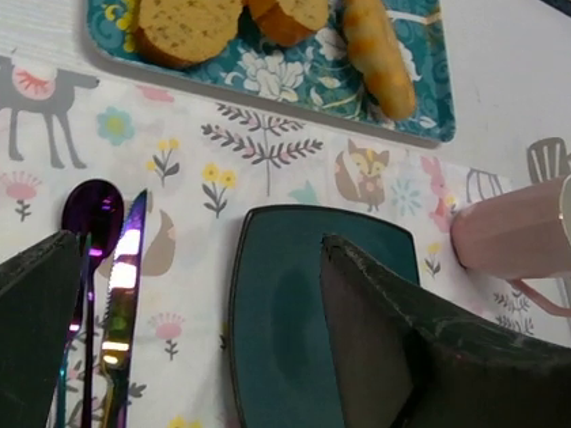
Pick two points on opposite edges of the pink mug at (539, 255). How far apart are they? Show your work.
True size ≈ 11.5 cm
Opposite edges: (520, 190), (556, 314)
Apparent size = sqrt((556 - 520)^2 + (314 - 190)^2) = 129 px
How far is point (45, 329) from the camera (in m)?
0.119
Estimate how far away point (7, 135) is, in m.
0.326
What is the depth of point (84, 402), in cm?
30.9
